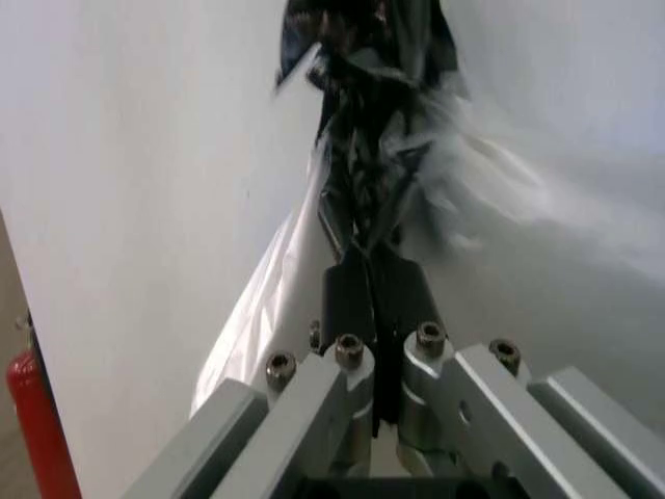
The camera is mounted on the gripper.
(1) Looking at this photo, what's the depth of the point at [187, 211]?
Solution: 302 millimetres.
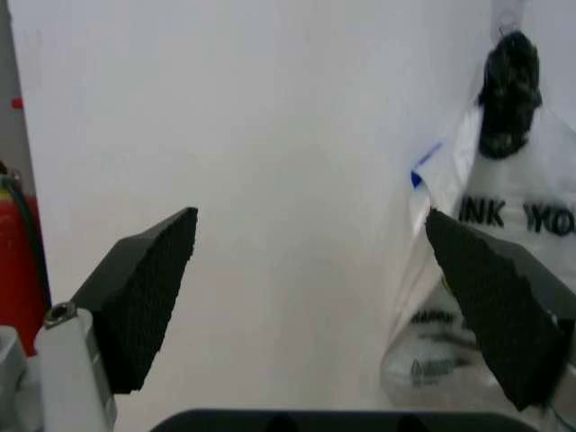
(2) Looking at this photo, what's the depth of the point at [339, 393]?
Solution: 538 millimetres.
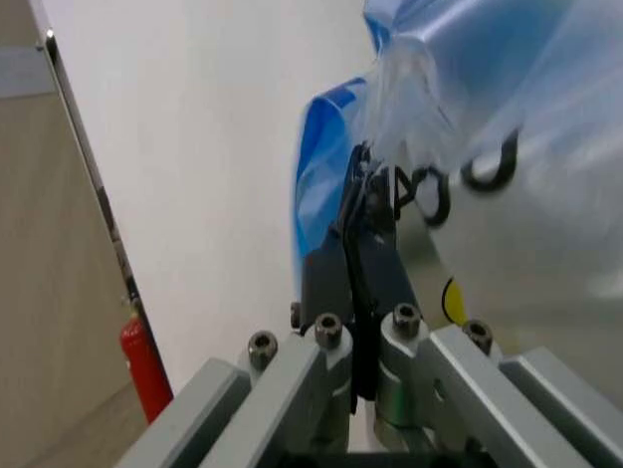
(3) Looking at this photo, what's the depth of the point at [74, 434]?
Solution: 1702 millimetres.
